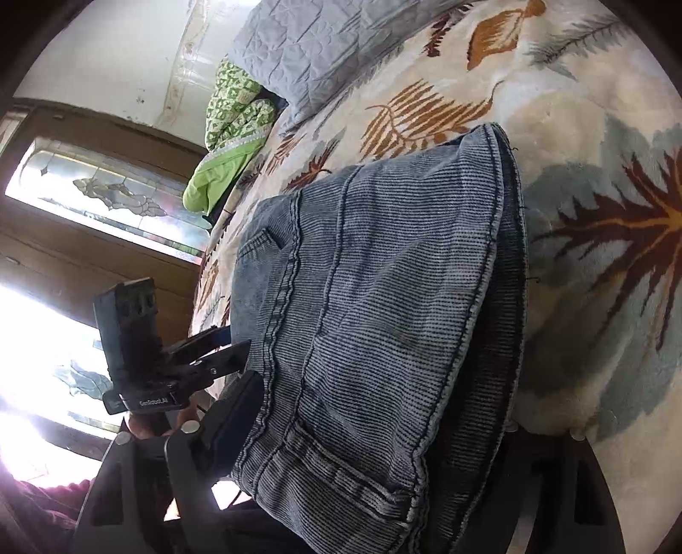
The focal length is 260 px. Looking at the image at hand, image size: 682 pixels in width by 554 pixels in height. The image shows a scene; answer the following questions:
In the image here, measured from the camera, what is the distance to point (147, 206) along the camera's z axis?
35.57 inches

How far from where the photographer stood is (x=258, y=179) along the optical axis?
563 mm

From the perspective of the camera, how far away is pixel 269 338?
158 millimetres

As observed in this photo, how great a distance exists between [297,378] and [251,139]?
678 mm

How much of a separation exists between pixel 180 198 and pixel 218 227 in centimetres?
61.7

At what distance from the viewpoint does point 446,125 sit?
0.507 feet

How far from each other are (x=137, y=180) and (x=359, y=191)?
1.337 meters

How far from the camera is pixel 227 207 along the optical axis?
2.137 ft

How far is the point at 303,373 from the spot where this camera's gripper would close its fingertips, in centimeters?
2.4

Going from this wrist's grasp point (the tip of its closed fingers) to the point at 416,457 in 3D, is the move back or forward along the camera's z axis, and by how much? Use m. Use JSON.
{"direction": "back", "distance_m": 0.047}

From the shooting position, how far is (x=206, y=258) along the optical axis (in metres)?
0.710

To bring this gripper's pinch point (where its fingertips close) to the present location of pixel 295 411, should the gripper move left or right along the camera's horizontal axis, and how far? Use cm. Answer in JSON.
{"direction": "left", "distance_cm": 2.9}

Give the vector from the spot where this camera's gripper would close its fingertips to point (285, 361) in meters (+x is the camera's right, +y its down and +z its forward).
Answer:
(-0.036, -0.001, 0.017)

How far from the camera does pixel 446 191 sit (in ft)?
0.310

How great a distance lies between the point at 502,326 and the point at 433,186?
6.2 cm

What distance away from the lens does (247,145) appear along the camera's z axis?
579 mm

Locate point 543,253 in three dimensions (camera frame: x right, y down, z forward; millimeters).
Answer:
(81, -19, 84)

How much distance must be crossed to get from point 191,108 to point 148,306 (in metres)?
1.256

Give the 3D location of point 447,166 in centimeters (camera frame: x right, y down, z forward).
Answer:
(4.2, -5.5, 9.2)

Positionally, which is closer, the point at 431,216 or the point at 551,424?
the point at 551,424

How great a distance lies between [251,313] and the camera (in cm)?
19.0

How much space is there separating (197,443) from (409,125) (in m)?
0.261

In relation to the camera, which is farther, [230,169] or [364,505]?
[230,169]

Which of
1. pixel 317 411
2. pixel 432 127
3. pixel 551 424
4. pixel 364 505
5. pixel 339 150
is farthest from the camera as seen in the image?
pixel 339 150

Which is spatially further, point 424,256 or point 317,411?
point 317,411

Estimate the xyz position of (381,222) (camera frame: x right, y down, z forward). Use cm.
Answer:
(1.7, -3.6, 11.7)

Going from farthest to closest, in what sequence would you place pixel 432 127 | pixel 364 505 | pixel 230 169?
pixel 230 169, pixel 432 127, pixel 364 505
